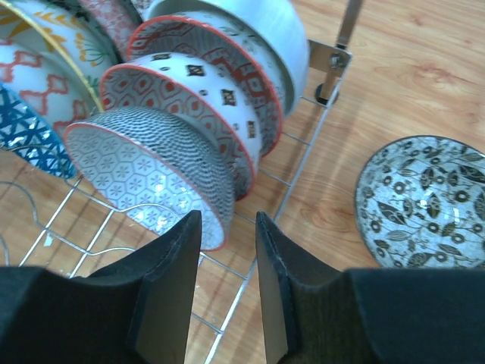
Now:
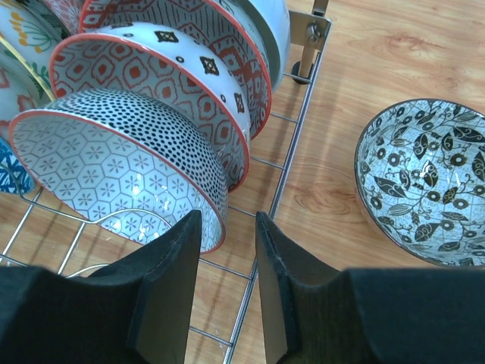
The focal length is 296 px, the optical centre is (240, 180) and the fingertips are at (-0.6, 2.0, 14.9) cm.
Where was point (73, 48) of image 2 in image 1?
[120, 70]
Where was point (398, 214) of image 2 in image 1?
[396, 239]
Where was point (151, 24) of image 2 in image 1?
[185, 56]
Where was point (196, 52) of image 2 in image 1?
[219, 85]
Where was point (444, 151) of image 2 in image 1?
[449, 186]
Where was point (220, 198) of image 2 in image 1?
[224, 209]
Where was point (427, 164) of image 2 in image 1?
[432, 196]
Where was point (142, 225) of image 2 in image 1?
[161, 219]
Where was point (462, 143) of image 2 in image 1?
[467, 181]
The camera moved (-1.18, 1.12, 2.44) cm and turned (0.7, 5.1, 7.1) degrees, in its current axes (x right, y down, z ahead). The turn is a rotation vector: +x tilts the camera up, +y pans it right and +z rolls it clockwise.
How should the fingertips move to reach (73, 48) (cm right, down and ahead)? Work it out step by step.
Same point in image 1: (120, 70)
Lens distortion: small
Corrected for the turn = (120, 70) rotated by (-0.7, -5.1, -7.1) degrees = (76, 87)
Shift in y = 87 - 48 = 39 px
Pixels from centre = 87 - 180 = -93 px
Depth = (focal length * move down - pixels from centre * move ahead) / shift = (296 * 1.12 - (-93) * 2.44) / 39 = (331.52 - (-226.92)) / 39 = 558.44 / 39 = 14.3 cm
Right of the camera: about -8.2 cm
Down from the camera: about -6.5 cm
From the fingertips = (right, down, depth) - fingertips = (-8.2, -6.5, 14.3) - (-0.6, 2.0, 14.9) = (-7.6, -8.5, -0.6) cm
Would closing now pinch that exact spot? no
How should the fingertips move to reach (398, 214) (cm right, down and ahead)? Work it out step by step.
Same point in image 1: (396, 239)
Lens distortion: small
Corrected for the turn = (396, 239) rotated by (-0.7, -5.1, -7.1) degrees = (370, 223)
Shift in x = 370 - 398 = -28 px
Pixels from centre = 370 - 240 = 130 px
Depth = (focal length * move right - pixels from centre * move ahead) / shift = (296 * (-1.18) - 130 * 2.44) / (-28) = (-349.28 - 317.2) / (-28) = -666.48 / (-28) = 23.8 cm
Right of the camera: about 12.9 cm
Down from the camera: about 2.8 cm
From the fingertips = (right, down, depth) - fingertips = (12.9, 2.8, 23.8) - (-0.6, 2.0, 14.9) = (13.5, 0.8, 8.9) cm
Would closing now pinch that exact spot? no
